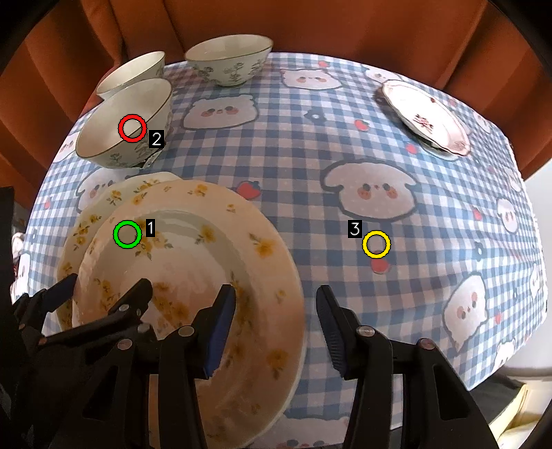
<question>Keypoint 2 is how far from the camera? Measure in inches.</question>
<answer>approx. 7.6 inches</answer>
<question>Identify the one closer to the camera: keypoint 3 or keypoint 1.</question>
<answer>keypoint 1</answer>
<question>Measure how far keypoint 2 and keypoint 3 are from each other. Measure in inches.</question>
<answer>approx. 12.0 inches</answer>
